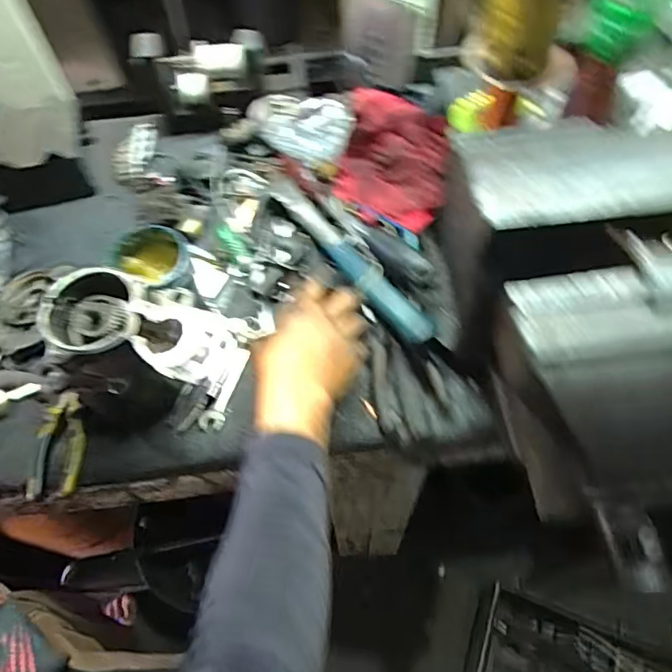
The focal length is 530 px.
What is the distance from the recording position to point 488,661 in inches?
43.74

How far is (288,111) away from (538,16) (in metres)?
0.405

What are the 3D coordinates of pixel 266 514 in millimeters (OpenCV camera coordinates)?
(-46, 117, 348)

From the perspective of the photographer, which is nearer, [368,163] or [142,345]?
[142,345]

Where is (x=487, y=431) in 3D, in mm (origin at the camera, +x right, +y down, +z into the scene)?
(165, 104, 576)

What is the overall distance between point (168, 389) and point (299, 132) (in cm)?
41.5

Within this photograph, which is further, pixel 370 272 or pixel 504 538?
pixel 504 538

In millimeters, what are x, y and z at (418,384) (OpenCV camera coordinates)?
(92, 54, 593)

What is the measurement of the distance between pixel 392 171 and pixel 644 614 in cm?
109.3

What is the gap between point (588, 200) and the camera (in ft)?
1.241

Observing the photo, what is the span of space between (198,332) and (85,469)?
0.864 ft

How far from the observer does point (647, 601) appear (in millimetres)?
1137

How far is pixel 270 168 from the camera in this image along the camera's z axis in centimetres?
76.6

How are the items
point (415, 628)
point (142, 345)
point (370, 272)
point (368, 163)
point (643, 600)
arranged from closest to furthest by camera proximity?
point (142, 345) < point (370, 272) < point (368, 163) < point (643, 600) < point (415, 628)

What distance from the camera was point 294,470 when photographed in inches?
14.50

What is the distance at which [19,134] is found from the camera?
71.0cm

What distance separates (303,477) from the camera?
367mm

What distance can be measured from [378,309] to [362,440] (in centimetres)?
14.6

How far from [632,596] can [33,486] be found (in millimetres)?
1181

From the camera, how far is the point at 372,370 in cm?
62.5

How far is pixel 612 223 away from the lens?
1.211 feet

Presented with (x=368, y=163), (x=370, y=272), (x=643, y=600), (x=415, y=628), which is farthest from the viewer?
(x=415, y=628)

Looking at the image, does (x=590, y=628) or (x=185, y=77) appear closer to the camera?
(x=185, y=77)
